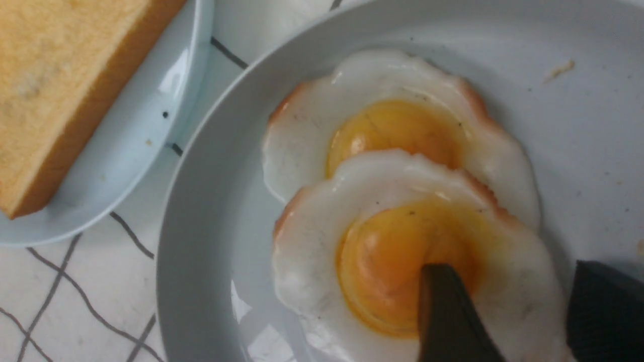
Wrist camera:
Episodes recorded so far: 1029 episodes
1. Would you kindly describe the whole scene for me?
Two overlapping fried eggs, or lifelike replicas of them, sit on a pale grey plate, with dark gripper fingers at the bottom edge of the view. Part of another pale dish holding a thick slice of bread is at the upper left. Both rest on a white surface patterned with dark lines.
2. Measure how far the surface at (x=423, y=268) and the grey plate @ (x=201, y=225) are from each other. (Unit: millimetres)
81 mm.
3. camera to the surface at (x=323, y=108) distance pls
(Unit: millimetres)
132 mm.
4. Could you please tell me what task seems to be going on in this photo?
The gripper seems to be reaching for one of the fried eggs, perhaps to pick it up.
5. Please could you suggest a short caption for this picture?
Gripper over a breakfast plate
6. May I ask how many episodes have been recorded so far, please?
1029 episodes
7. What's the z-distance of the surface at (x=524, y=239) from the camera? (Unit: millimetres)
113 mm.
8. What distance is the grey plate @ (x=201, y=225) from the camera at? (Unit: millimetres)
156 mm.
